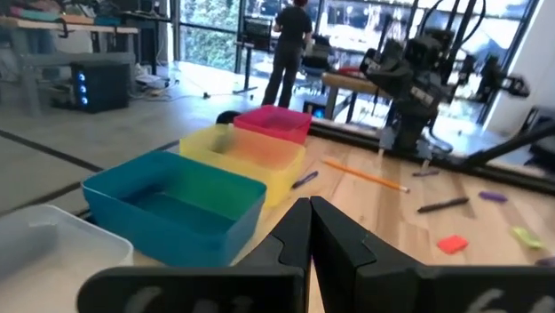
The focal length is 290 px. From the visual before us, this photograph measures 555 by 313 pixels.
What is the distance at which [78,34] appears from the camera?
10.256 ft

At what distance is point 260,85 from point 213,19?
1285 mm

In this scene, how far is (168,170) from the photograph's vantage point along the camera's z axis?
42.3 centimetres

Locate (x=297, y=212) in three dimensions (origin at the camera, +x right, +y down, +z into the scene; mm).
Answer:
(6, 17, 90)

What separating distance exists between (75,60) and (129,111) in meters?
0.663

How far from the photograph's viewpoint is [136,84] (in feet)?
12.106

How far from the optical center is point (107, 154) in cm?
220.1

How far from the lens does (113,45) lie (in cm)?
335.2

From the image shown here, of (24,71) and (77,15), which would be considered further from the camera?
(77,15)

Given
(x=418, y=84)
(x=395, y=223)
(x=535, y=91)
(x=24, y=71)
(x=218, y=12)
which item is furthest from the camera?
(x=218, y=12)

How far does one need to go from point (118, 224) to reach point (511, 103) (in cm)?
451.9

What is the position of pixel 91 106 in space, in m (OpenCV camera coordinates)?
(-1.884, -0.506, 2.918)

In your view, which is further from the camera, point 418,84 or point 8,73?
point 8,73

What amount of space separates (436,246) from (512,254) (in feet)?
0.389

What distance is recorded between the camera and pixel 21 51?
8.243ft

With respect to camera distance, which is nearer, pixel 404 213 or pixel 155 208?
pixel 155 208

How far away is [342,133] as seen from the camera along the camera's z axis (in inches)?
30.71

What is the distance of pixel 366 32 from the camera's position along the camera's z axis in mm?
3669

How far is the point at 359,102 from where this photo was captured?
3205 millimetres

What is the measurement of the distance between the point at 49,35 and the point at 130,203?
330.9 cm

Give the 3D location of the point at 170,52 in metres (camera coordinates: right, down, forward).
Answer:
(-1.722, -1.658, 4.635)

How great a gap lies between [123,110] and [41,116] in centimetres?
70.5

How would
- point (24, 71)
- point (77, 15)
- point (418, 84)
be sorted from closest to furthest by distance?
point (418, 84), point (24, 71), point (77, 15)
